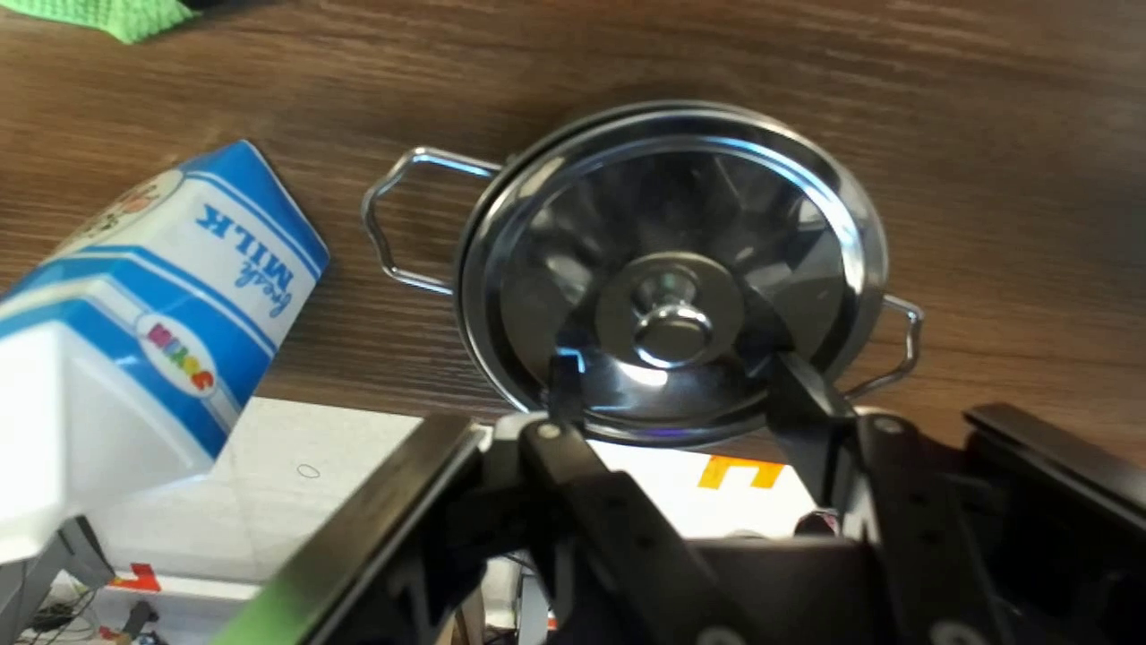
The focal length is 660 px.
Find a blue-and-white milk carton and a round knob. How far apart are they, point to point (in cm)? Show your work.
Blue-and-white milk carton: pixel (216, 261), depth ~ 14.4 cm
Round knob: pixel (672, 334), depth ~ 17.3 cm
Gap across the image ~ 10.6 cm
Depth gap = 17.3 - 14.4 = 2.9 cm
Straight-line distance = sqrt(gap across the image**2 + depth gap**2) = sqrt(10.6**2 + 2.9**2) = 11.0 cm
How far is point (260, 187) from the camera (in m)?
0.16
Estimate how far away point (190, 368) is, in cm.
12.9
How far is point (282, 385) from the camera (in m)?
0.23
